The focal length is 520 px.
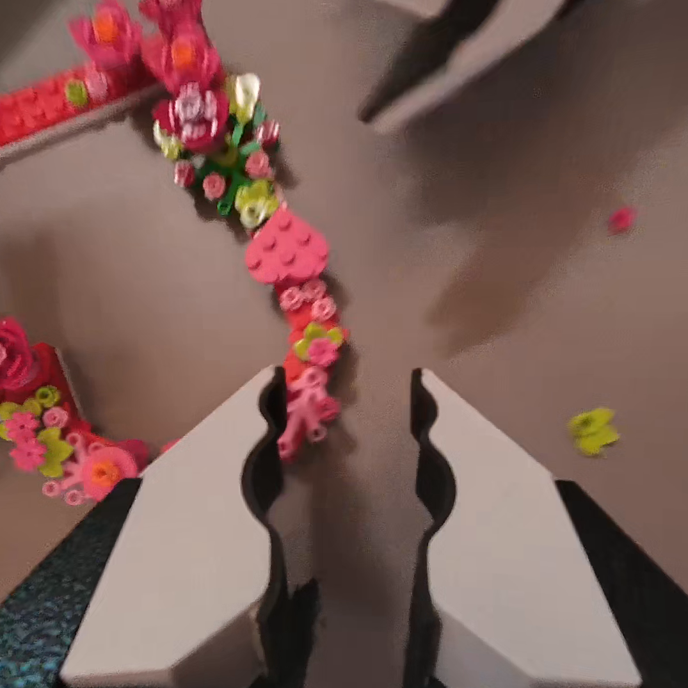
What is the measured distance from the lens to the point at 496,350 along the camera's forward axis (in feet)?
0.60

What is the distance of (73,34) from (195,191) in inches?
2.31

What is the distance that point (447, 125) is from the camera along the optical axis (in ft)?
0.69

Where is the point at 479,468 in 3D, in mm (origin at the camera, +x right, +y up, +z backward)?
(25, -24, -94)

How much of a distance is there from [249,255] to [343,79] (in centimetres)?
8.7

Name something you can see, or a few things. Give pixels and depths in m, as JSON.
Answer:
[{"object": "grey table", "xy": [598, 543], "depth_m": 0.077}]

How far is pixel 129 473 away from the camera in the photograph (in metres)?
0.15

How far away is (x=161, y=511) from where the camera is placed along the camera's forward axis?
0.08 metres

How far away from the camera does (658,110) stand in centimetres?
21.0

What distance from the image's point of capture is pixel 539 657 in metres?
0.06

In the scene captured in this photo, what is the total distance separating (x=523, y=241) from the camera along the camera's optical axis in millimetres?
195

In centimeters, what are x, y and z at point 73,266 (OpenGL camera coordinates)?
(-9.8, 2.6, -19.5)

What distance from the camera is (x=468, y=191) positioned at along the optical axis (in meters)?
0.20
